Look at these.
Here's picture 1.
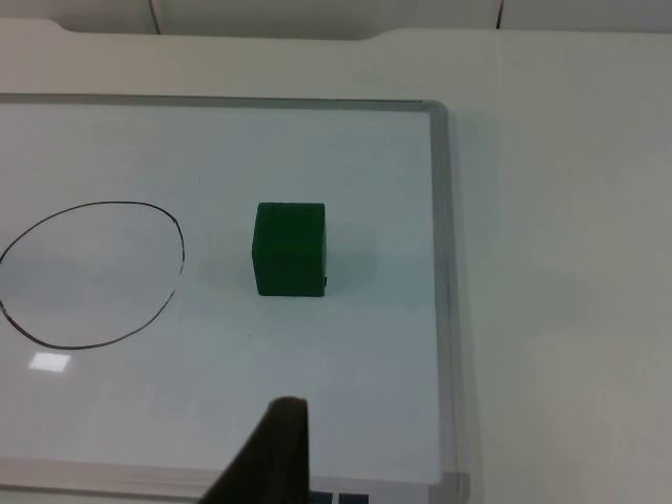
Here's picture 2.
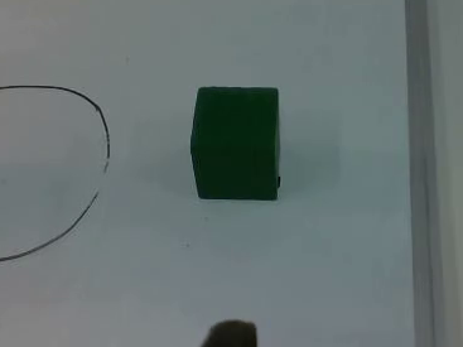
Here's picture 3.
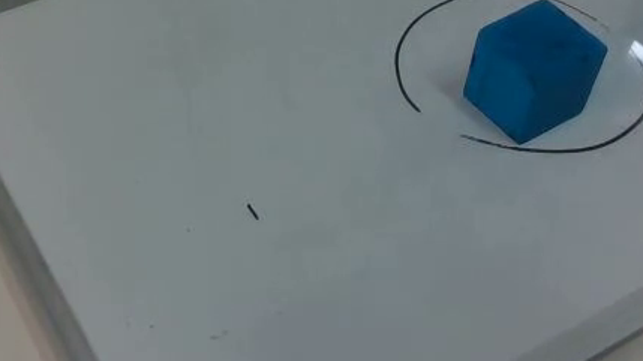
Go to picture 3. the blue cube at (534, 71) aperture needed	7 cm
